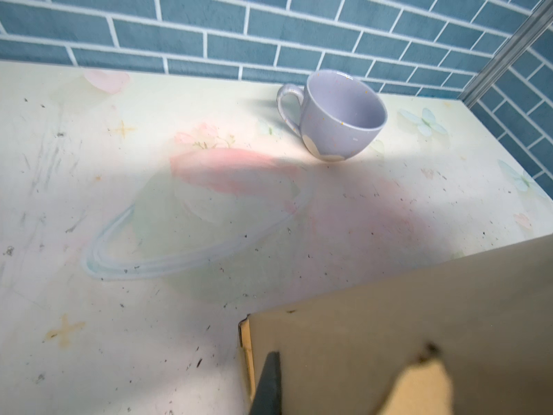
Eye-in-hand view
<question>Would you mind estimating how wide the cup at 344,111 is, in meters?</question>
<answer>The physical width of the cup at 344,111 comes out to 0.127 m.</answer>
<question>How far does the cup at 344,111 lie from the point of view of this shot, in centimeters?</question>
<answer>The distance from the camera to the cup at 344,111 is 36.8 cm.</answer>
